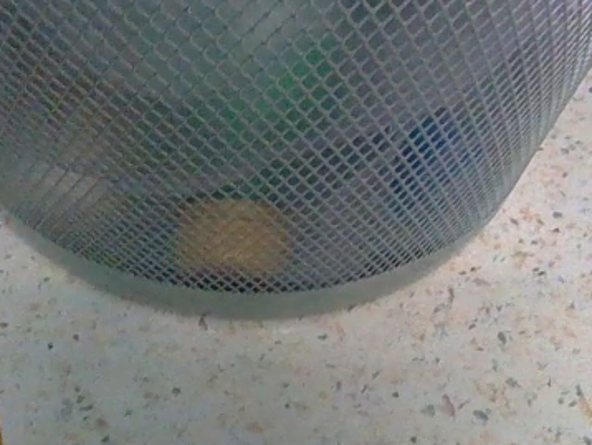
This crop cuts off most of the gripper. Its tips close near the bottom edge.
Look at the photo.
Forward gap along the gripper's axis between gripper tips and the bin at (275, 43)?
approx. 3.5 centimeters
